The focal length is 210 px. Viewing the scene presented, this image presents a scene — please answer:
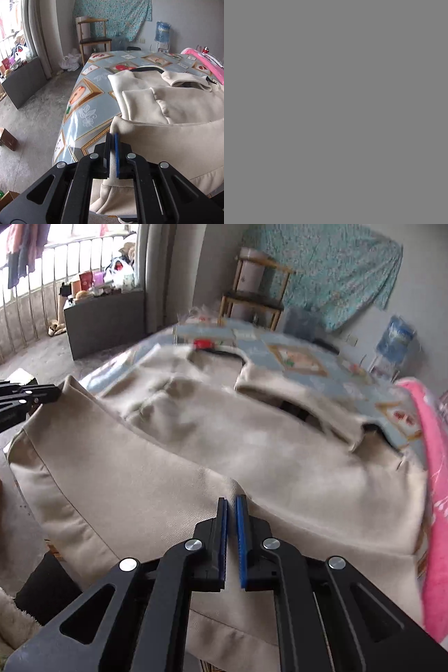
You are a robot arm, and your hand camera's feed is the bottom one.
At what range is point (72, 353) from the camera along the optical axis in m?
1.081

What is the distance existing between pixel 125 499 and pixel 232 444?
0.423ft

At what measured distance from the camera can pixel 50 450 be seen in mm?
171

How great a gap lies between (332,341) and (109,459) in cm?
202.9

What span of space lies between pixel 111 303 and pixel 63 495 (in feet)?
4.680

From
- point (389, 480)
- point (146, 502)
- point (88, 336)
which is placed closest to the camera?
point (146, 502)

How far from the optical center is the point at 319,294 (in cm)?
135.3

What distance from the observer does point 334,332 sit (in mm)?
1520

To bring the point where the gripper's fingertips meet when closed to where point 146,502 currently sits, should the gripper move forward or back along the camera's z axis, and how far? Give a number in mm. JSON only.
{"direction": "forward", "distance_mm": 22}

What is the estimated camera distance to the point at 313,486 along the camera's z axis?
0.699 ft

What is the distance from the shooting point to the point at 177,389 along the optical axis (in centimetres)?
26.9

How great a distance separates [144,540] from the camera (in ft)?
0.433

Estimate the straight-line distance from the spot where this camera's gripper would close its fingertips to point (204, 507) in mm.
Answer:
24

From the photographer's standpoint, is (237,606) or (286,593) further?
(237,606)

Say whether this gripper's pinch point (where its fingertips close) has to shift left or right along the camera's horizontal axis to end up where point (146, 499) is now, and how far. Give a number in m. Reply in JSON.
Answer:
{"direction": "left", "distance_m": 0.064}

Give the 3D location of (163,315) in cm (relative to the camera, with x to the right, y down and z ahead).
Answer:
(-53.0, -114.8, 153.1)

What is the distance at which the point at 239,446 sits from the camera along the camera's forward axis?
0.775 ft

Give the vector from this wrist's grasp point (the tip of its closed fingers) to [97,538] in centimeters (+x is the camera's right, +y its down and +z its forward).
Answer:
(-10.4, 3.0, 0.4)

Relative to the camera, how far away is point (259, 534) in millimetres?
86

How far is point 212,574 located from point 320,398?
0.278 metres

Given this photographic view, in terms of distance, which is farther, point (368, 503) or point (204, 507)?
point (368, 503)

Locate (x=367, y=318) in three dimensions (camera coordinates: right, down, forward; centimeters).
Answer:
(123.3, -113.6, 127.4)

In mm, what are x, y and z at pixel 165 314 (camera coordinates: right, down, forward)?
(-527, -1181, 1566)

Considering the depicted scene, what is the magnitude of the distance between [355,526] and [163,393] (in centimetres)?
27.2

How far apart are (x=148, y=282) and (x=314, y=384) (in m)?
1.471

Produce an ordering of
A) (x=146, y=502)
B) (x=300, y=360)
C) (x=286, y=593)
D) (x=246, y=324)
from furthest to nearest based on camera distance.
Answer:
(x=246, y=324), (x=300, y=360), (x=146, y=502), (x=286, y=593)
